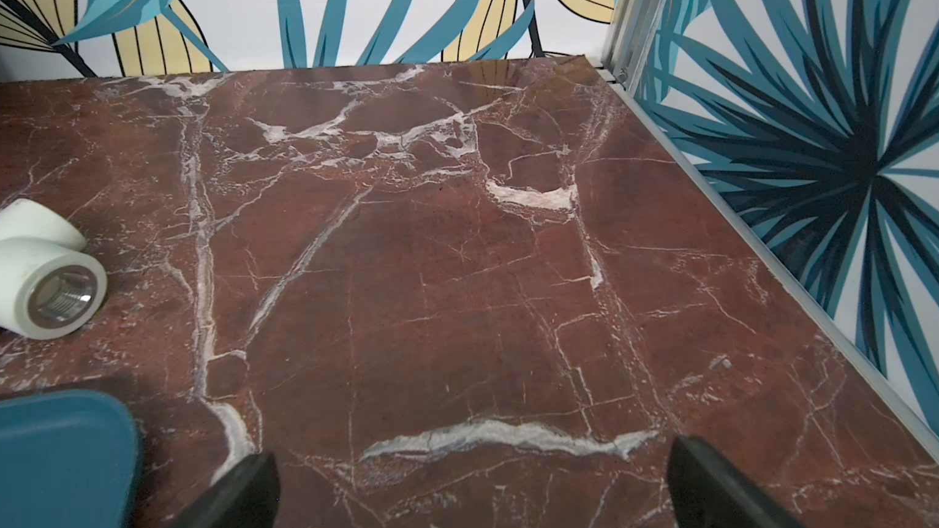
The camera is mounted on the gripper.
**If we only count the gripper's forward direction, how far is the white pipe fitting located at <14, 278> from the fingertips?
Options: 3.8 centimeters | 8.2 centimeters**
8.2 centimeters

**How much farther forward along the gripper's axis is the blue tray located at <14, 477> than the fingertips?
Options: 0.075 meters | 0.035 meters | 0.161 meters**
0.035 meters

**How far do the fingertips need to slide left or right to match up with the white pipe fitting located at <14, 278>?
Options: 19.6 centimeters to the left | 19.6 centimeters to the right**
19.6 centimeters to the left

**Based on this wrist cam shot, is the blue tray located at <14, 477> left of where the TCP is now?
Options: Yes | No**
Yes

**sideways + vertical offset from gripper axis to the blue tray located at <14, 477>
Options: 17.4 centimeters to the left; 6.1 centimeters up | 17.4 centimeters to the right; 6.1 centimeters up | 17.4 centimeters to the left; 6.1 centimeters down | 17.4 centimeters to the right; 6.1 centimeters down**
17.4 centimeters to the left; 6.1 centimeters down

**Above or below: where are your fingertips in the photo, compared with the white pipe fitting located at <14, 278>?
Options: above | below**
below

